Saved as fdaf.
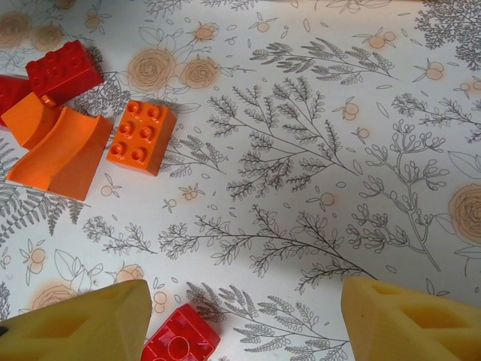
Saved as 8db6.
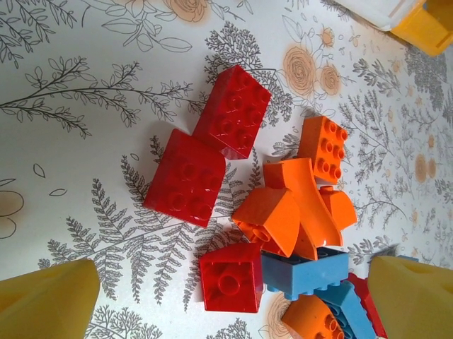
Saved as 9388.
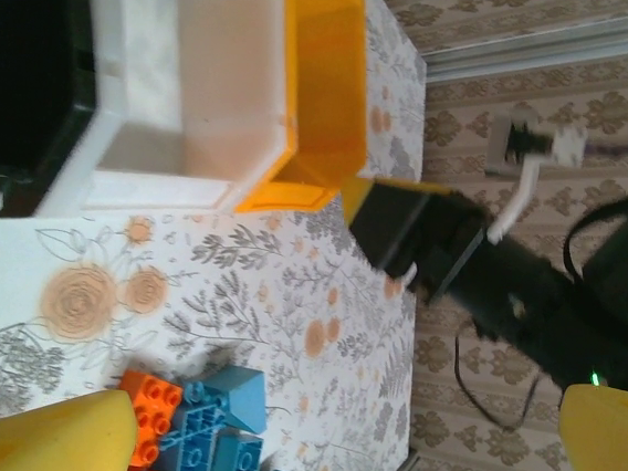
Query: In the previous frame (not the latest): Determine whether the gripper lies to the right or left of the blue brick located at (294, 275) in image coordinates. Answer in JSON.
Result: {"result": "left"}
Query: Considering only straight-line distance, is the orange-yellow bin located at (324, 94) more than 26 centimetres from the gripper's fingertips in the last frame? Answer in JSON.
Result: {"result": true}
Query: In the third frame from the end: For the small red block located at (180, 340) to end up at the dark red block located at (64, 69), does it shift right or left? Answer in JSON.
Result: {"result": "left"}
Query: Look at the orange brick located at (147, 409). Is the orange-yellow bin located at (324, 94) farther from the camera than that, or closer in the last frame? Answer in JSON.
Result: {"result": "farther"}
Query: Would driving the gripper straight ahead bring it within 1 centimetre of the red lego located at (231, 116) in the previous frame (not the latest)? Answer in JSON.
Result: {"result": false}
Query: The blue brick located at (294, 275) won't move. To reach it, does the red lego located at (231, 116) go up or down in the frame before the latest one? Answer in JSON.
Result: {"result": "down"}
